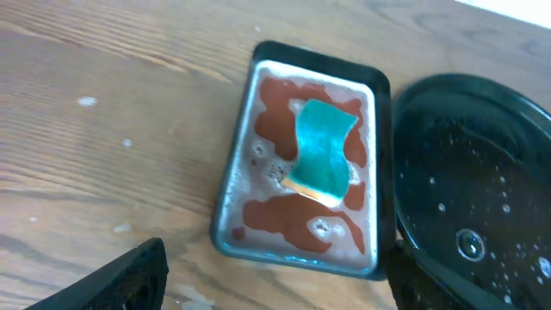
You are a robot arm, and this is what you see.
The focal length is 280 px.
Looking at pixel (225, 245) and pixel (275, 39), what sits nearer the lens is pixel (225, 245).
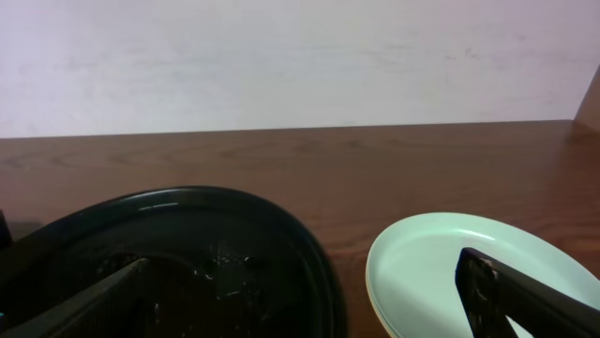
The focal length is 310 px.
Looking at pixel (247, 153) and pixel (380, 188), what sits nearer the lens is pixel (380, 188).
